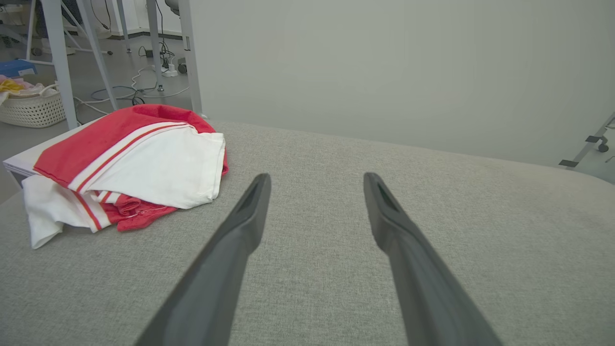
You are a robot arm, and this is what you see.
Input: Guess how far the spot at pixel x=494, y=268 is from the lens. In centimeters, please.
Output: It's 24.0 cm away.
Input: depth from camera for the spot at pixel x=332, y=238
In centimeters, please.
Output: Around 24.7 cm.
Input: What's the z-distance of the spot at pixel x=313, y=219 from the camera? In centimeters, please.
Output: It's roughly 26.4 cm from the lens.
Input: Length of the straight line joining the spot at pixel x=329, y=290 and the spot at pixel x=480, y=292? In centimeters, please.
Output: I get 14.7 cm.
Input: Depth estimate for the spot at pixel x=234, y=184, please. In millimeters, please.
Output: Looks like 295 mm.
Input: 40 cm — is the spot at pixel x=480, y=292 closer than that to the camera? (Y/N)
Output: Y.
